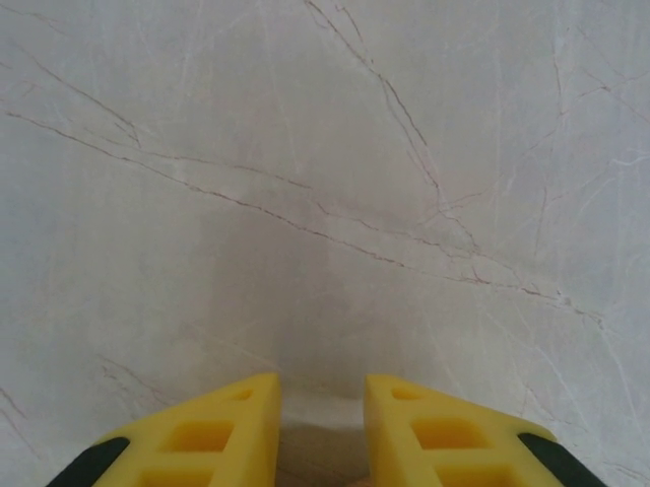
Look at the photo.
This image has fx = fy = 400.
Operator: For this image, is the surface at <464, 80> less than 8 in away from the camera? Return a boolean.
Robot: true
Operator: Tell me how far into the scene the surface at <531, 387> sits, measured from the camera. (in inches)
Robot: 4.1 in
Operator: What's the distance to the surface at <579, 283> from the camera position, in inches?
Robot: 4.1 in
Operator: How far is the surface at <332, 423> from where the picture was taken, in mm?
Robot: 96 mm
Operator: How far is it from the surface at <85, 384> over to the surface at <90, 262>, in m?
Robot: 0.027 m
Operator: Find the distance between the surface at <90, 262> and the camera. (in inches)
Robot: 3.5 in
